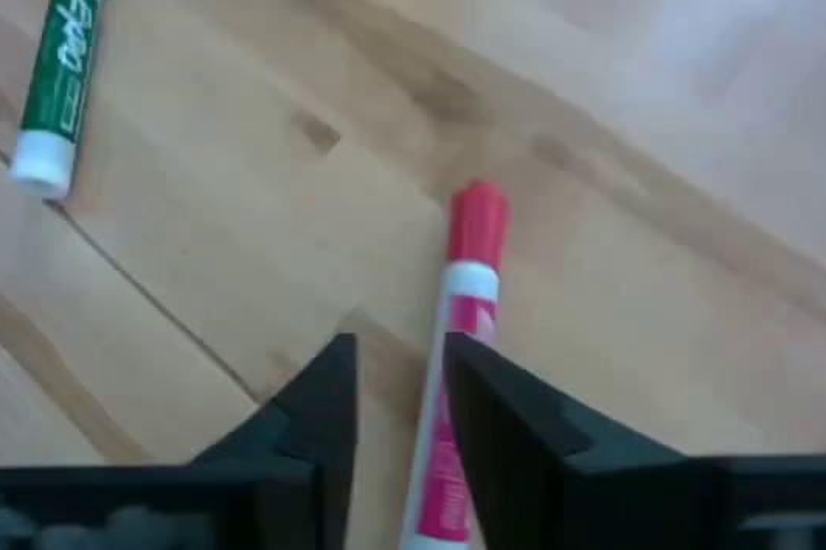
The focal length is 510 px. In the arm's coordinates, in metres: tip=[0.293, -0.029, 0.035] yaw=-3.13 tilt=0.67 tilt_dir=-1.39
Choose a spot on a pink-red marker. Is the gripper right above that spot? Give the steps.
Pink-red marker: pixel (444, 476)
Spot straight below the gripper: (418, 377)
Offset right in the picture ≈ 0.007 m
Offset up in the picture ≈ -0.026 m
Picture right, in the arm's axes = (cos(yaw), sin(yaw)) = (cos(-3.13), sin(-3.13)) = (-1.000, -0.012)
Picture up, in the arm's axes = (-sin(yaw), cos(yaw)) = (0.012, -1.000)
Move = offset right · picture right + offset up · picture up = 0.007 · (-1.000, -0.012) + (-0.026) · (0.012, -1.000) = (-0.007, 0.026) m
New position = tip + move = (0.293, -0.029) + (-0.007, 0.026) = (0.286, -0.003) m
Distance to move = √((-0.007)² + 0.026²) = 0.027 m
Lined up (within 0.02 m)? 0.027 ≥ 0.02, so no
